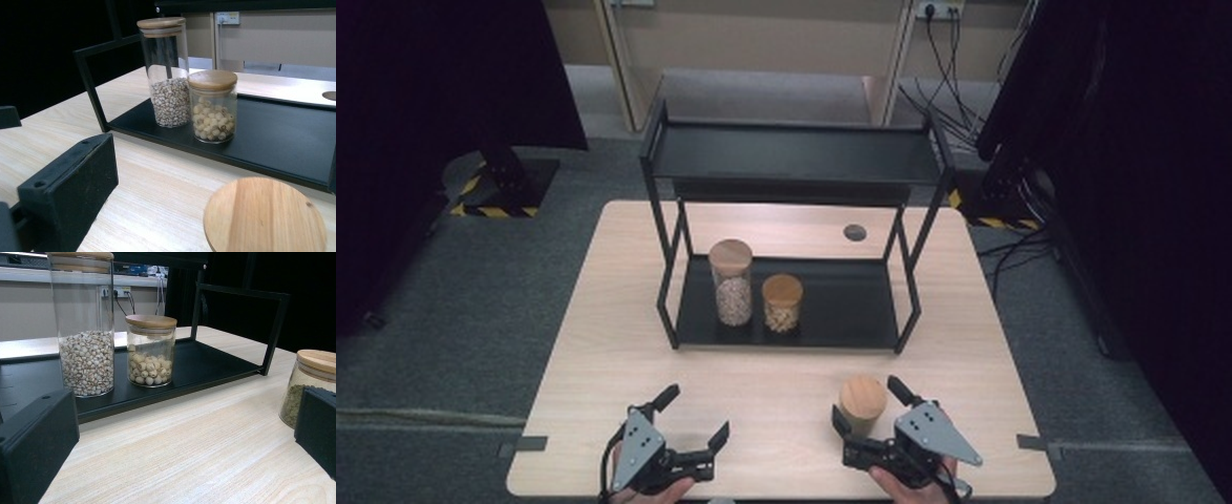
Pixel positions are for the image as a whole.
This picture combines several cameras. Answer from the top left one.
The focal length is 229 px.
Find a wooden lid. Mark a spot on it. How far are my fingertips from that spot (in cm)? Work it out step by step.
Where the fingertips would meet: at (218, 139), depth ≈ 11.2 cm
Wooden lid: at (264, 215), depth ≈ 16.1 cm
Forward = object depth − fingertip depth = 16.1 − 11.2 = 4.9 cm
Right of the fingertips ≈ 3.7 cm
Down from the fingertips ≈ 5.7 cm
Total distance = √(forward² + right² + down²) = √(4.9² + 3.7² + 5.7²) = 8.4 cm
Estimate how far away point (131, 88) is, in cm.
62.3
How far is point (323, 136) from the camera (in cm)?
36.6
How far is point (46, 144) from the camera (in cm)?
40.5
